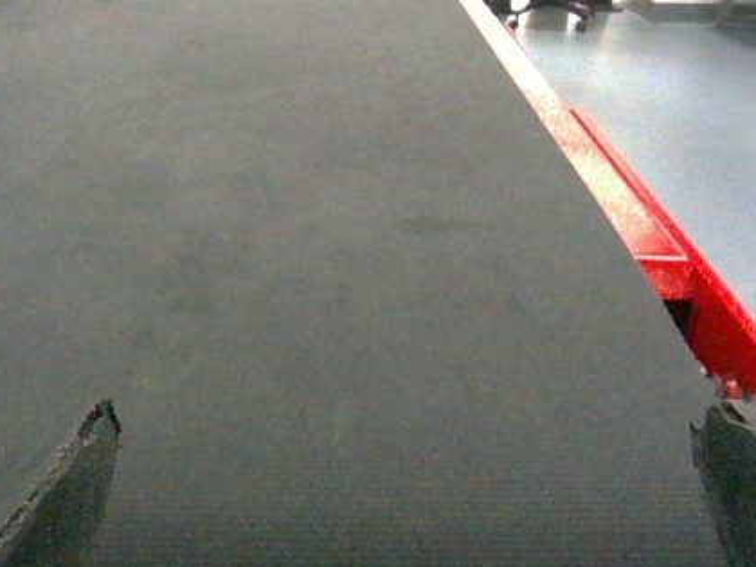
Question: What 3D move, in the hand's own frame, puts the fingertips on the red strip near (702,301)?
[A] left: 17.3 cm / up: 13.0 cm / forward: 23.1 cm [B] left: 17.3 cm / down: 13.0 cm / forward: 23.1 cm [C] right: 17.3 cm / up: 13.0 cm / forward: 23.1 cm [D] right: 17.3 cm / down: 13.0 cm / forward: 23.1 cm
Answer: D

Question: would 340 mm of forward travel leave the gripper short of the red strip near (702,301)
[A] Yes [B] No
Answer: B

